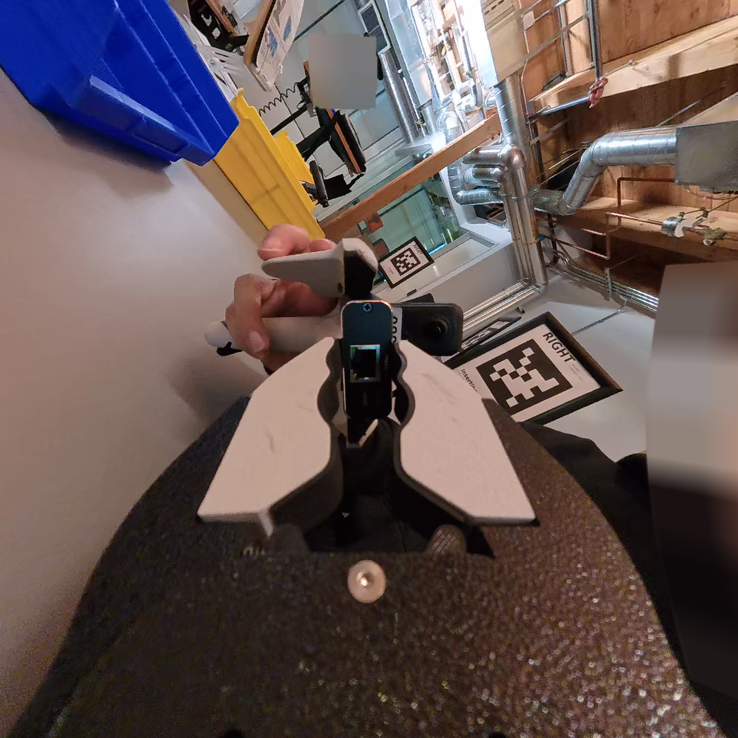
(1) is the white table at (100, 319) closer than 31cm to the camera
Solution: yes
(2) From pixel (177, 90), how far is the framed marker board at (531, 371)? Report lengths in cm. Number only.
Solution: 79.0
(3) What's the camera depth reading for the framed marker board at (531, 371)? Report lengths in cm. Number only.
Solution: 72.7
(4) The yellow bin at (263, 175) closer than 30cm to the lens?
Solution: no
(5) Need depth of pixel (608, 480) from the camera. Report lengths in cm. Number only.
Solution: 34.0
